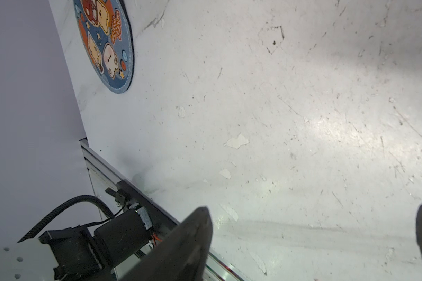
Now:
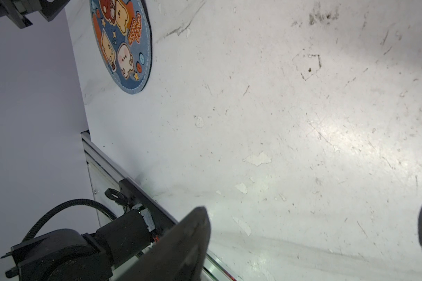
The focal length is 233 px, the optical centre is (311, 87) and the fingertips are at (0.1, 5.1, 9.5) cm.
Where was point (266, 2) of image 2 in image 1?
out of view
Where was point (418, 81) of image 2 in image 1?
[373, 37]
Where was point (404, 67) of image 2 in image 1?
[359, 26]
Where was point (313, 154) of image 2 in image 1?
[285, 129]
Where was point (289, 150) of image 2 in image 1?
[264, 128]
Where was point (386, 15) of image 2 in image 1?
out of view
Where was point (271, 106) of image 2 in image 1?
[244, 85]
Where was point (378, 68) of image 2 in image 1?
[335, 31]
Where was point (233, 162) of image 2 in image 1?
[215, 149]
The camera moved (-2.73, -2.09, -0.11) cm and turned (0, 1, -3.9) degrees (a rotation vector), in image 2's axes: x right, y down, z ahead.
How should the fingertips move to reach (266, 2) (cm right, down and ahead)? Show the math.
Match in image 1: out of view, so can't triangulate
Depth by eye ≈ 18.4 cm
Right of the camera ≈ -3.6 cm
Down from the camera ≈ -6.2 cm
Offset = (right, down, depth) − fingertips = (-3.6, -6.2, 18.4) − (0.1, 5.1, 9.5) = (-3.7, -11.3, 8.9) cm
Would closing now pinch that exact spot? no
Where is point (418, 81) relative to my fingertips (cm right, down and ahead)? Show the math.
Match in image 1: (373, 37)
Lens distortion: small
Without the rotation = (373, 37) rotated by (0, -1, 3.9) degrees = (372, 41)
Disparity in x = 372 − 418 = -46 px
Pixels from centre = 372 − 311 = 61 px
Depth = (focal length × move right − pixels from centre × move ahead) ÷ disparity = (233 × (-2.73) − 61 × (-0.11)) ÷ (-46) = (-636.09 − (-6.71)) ÷ (-46) = -629.38 ÷ (-46) = 13.7 cm
Right of the camera = (x − centre x) × depth ÷ focal length = (418 − 311) × 13.7 ÷ 233 = 6.3 cm
Down from the camera = (y − centre y) × depth ÷ focal length = (81 − 87) × 13.7 ÷ 233 = -0.4 cm
Offset = (right, down, depth) − fingertips = (6.3, -0.4, 13.7) − (0.1, 5.1, 9.5) = (6.2, -5.5, 4.2) cm
Would closing now pinch that exact spot? no
